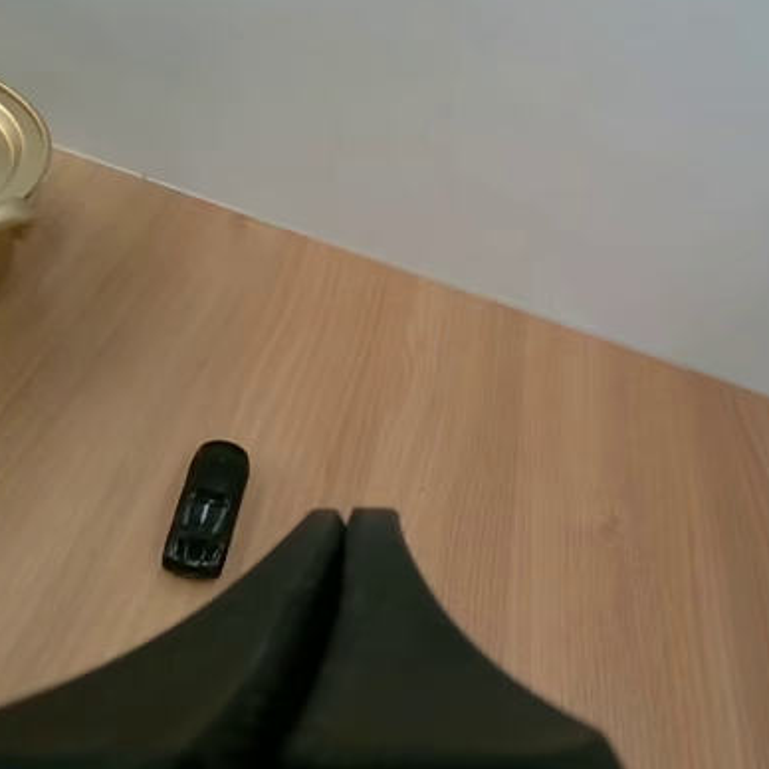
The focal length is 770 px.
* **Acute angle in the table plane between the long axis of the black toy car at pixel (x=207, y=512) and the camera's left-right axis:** 85 deg
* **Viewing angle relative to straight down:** 45 deg
